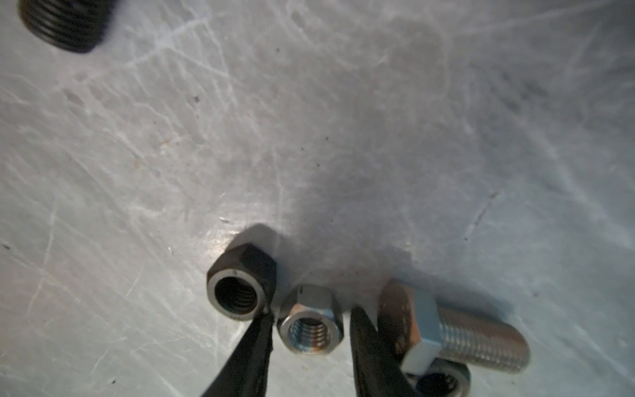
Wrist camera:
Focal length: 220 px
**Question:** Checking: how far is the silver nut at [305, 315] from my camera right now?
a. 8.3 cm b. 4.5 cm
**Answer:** a

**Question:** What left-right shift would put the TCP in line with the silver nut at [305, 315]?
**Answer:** Left: 0.1 cm

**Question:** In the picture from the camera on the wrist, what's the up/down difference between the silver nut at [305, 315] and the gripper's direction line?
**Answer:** Up: 1.2 cm

